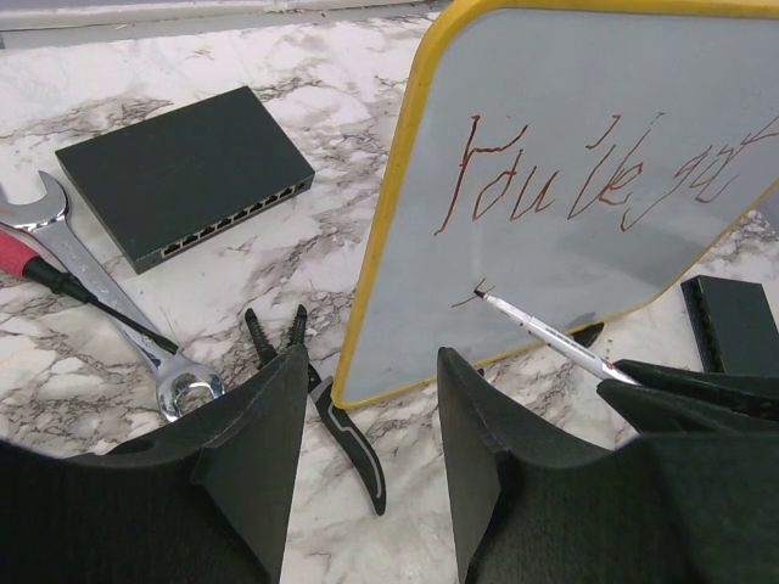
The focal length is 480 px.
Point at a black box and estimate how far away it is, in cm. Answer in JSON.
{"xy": [177, 177], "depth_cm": 35.8}
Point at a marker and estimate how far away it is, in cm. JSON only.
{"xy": [604, 370], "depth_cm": 26.1}
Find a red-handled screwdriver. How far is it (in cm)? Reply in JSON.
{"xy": [20, 260], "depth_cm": 30.6}
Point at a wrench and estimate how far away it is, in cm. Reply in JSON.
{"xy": [41, 218], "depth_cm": 33.0}
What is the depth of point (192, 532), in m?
0.07
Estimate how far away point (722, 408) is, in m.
0.23
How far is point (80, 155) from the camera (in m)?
0.34
